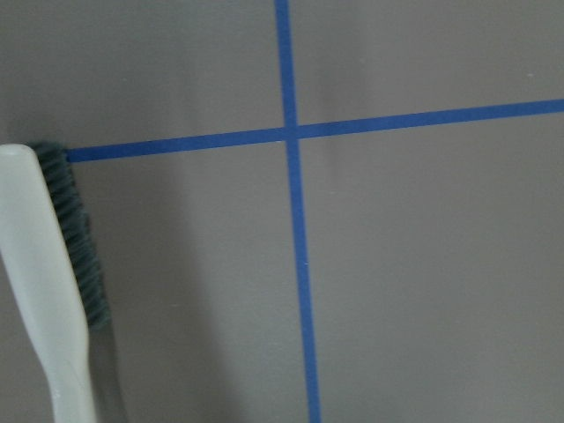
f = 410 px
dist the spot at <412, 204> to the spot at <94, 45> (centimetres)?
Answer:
~26.1 cm
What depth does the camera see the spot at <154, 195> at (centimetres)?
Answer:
30.5 cm from the camera.
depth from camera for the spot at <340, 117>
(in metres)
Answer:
0.305 m.
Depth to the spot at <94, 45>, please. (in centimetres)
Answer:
Estimated at 28.5 cm.
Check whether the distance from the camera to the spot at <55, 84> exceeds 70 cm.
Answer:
nope
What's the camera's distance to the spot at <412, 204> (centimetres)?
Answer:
That's 31.9 cm.
